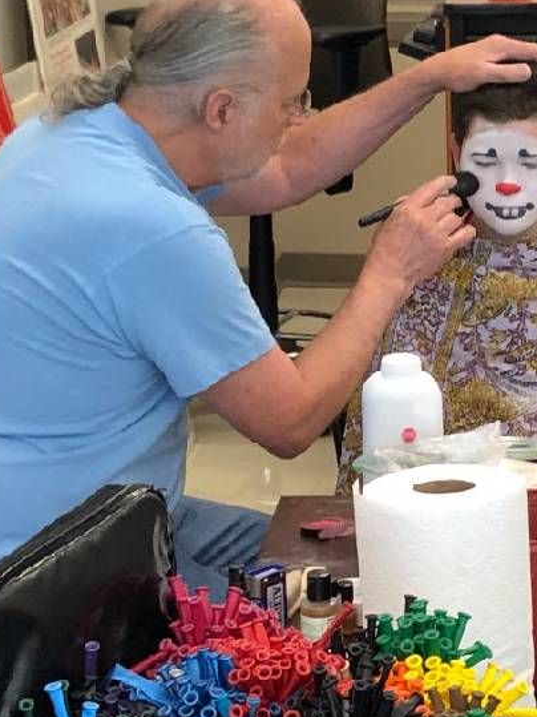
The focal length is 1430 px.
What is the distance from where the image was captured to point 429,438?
1471 mm

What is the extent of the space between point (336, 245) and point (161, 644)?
3.92 m

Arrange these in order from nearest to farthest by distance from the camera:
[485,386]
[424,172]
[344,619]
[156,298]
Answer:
[344,619] < [156,298] < [485,386] < [424,172]

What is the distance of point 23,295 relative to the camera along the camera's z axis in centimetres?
163

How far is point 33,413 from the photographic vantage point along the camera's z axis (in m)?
1.67

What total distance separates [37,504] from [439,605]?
29.1 inches

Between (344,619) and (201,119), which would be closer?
(344,619)

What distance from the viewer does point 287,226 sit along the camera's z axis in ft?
16.0

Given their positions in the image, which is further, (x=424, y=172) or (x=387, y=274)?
(x=424, y=172)

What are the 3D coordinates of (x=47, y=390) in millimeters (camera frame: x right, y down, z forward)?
(-257, 37, 1665)

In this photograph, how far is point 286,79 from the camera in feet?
5.75

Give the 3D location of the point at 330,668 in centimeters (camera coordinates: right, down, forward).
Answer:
(4, 20, 91)

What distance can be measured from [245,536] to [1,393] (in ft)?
1.58

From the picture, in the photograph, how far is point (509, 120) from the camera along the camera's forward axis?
6.66ft

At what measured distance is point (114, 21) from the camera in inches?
147

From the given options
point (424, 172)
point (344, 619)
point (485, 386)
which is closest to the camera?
point (344, 619)

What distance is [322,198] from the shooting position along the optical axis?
15.8 feet

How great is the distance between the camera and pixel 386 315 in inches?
72.0

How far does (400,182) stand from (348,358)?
3.05 m

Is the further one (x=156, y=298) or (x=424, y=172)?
(x=424, y=172)

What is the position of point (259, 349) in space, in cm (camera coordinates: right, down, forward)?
(-1, -1, 163)

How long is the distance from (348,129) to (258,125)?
529 millimetres

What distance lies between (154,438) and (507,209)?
65cm
